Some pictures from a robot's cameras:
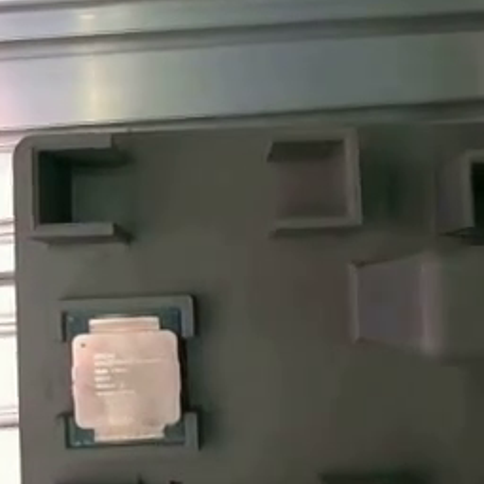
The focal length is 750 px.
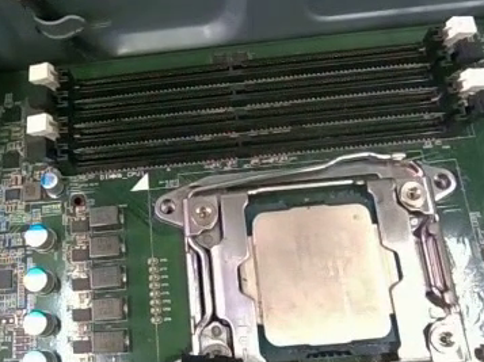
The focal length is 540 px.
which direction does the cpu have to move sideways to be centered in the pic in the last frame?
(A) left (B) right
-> (A)
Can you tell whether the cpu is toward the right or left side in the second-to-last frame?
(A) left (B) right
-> (A)
